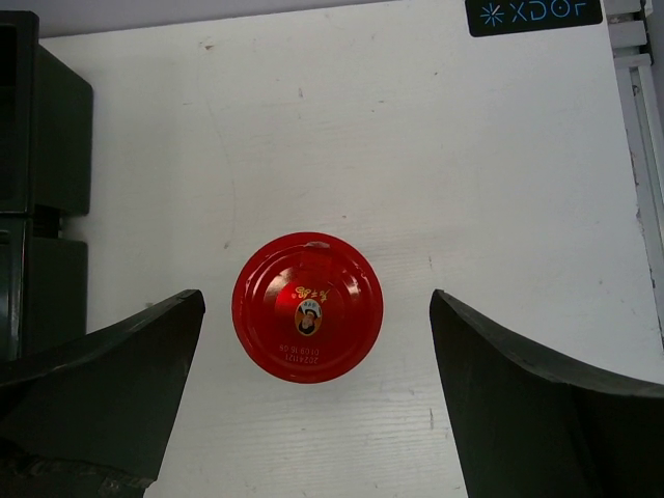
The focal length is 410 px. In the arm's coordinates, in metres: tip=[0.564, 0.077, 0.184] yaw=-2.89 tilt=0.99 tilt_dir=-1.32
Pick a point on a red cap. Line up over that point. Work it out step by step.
Red cap: at (307, 296)
Spot straight below the gripper: (317, 299)
Offset right in the image: about -0.004 m
Offset up in the image: about 0.002 m
Image right, in the arm's axes = (cos(yaw), sin(yaw)) = (cos(-2.89), sin(-2.89)) = (-0.969, -0.249)
Image up, in the arm's axes = (-sin(yaw), cos(yaw)) = (0.249, -0.969)
Move = offset right * image right + offset up * image up = -0.004 * (-0.969, -0.249) + 0.002 * (0.249, -0.969) = (0.004, -0.001) m
Goal = tip + move = (0.564, 0.077) + (0.004, -0.001) = (0.568, 0.076) m
Distance to move = sqrt(0.004^2 + (-0.001)^2) = 0.004 m
Lined up to begin with (within 0.02 m)? 0.004 < 0.02, so yes
